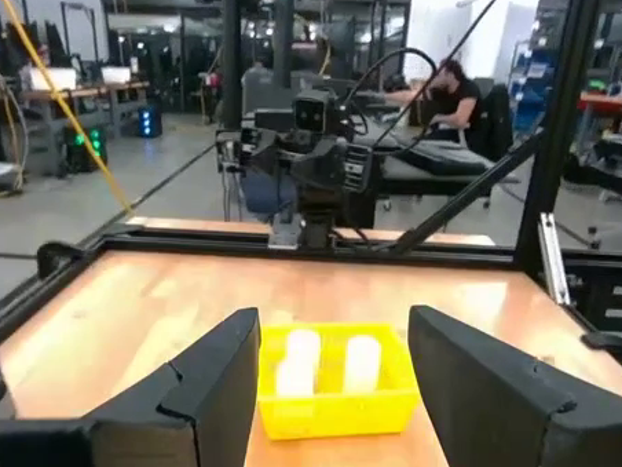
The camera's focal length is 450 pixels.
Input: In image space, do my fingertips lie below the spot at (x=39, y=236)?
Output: Yes.
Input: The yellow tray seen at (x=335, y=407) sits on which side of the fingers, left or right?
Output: It's right for the yellow tray seen at (x=335, y=407).
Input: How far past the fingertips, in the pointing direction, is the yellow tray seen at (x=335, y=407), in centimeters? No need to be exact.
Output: 20 centimeters from the fingertips.
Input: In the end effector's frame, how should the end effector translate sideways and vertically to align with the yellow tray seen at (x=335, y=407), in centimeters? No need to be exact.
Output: It's 2 centimeters to the right and 20 centimeters down in the gripper's frame.
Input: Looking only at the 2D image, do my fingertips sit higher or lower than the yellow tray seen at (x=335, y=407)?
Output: In the 2D image, the fingertips appear higher than the yellow tray seen at (x=335, y=407).
